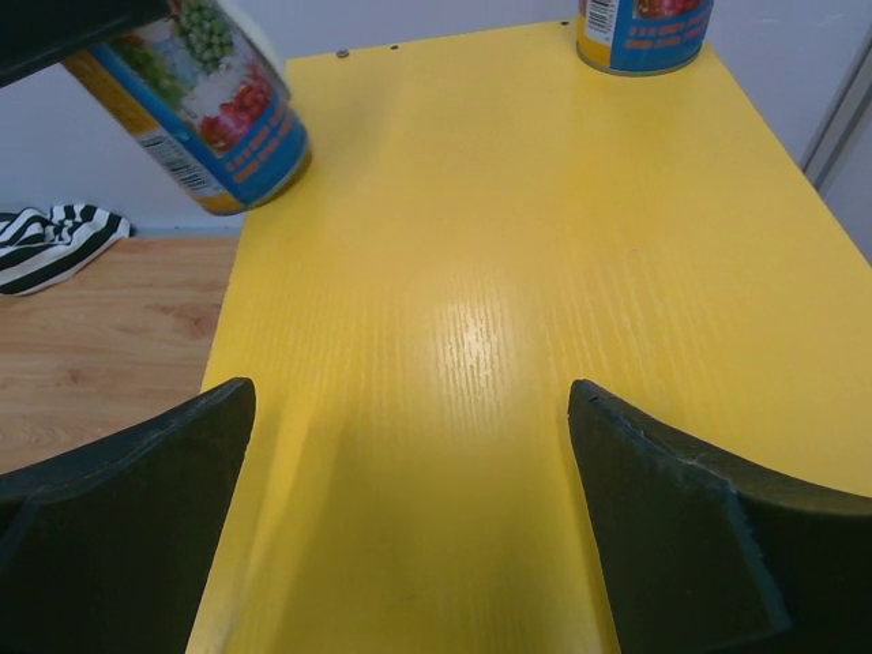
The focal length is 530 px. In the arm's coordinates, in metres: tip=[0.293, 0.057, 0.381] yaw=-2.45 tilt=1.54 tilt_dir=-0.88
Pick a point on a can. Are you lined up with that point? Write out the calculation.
Can: at (185, 82)
Going straight down, the gripper lands at: (420, 430)
Gap right in the image ≈ -0.080 m
Gap up in the image ≈ 0.115 m
Image right, in the arm's axes = (cos(yaw), sin(yaw)) = (cos(-2.45), sin(-2.45)) = (-0.770, -0.638)
Image up, in the arm's axes = (-sin(yaw), cos(yaw)) = (0.638, -0.770)
Move = gap right · image right + gap up · image up = -0.080 · (-0.770, -0.638) + 0.115 · (0.638, -0.770) = (0.135, -0.038) m
Goal = tip + move = (0.293, 0.057) + (0.135, -0.038) = (0.428, 0.019) m
Distance to move = √(0.135² + (-0.038)²) = 0.140 m
Lined up (within 0.02 m)? 0.140 ≥ 0.02, so no
